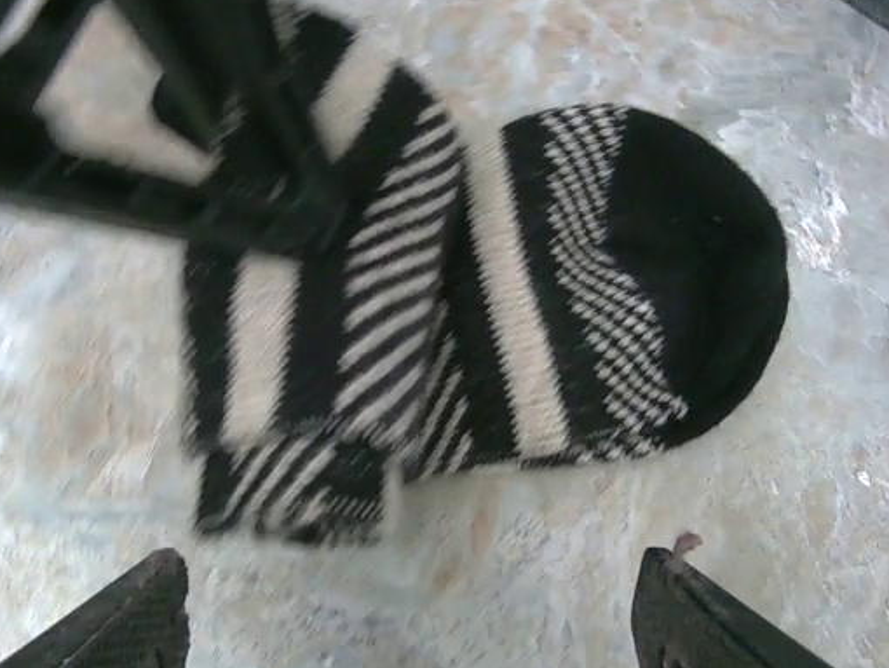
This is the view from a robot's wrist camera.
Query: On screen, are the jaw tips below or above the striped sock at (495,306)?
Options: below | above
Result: below
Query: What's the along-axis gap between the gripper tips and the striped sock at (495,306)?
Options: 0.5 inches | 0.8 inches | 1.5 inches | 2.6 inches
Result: 2.6 inches
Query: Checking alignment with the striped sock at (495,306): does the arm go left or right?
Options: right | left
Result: right
